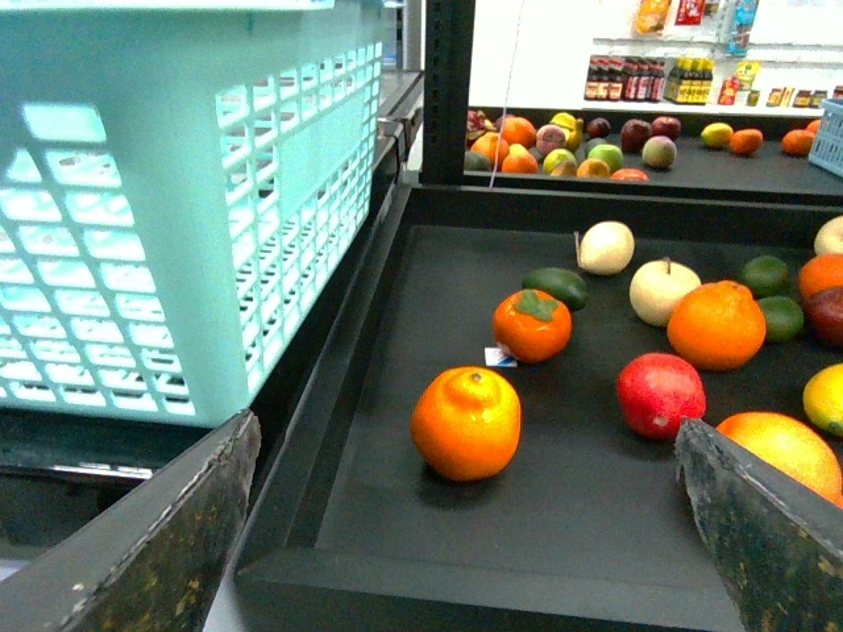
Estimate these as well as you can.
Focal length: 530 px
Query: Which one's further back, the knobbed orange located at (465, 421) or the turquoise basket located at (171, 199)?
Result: the knobbed orange
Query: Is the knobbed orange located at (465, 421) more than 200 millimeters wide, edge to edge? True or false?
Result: false
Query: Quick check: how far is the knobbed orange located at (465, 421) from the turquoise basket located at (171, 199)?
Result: roughly 290 millimeters
